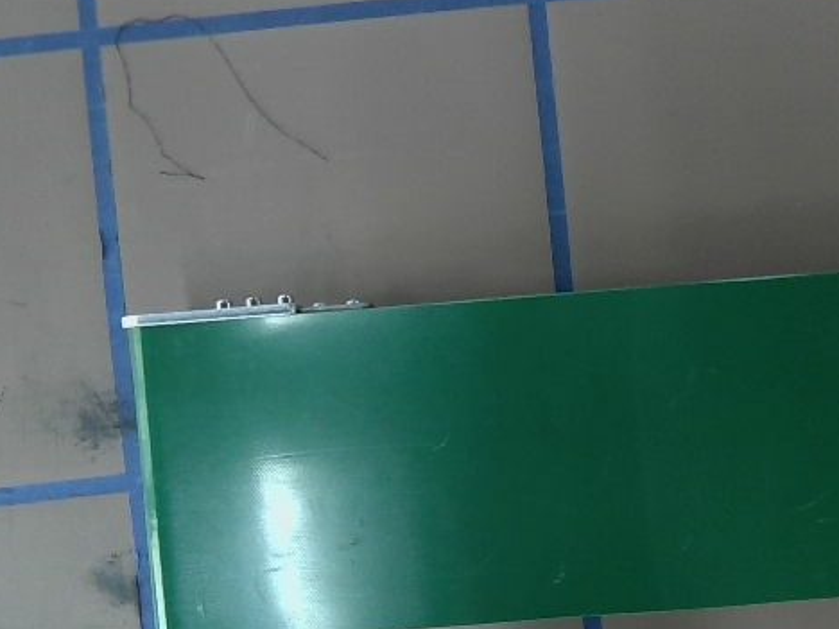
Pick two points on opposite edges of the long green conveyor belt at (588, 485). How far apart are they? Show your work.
True size ≈ 14.7 cm
Endpoints: (575, 293), (598, 612)
Apparent size = √((598 − 575)² + (612 − 293)²) = 320 px
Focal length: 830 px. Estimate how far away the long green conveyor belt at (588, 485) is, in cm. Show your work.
Depth = focal length × true size / apparent size = 830 × 14.7 / 320 = 38.1 cm
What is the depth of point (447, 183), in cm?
44.6
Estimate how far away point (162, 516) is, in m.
0.38
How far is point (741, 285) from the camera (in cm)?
38.0
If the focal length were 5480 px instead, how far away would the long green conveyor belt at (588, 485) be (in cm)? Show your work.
Depth = focal length × true size / apparent size = 5480 × 14.7 / 320 = 251.7 cm
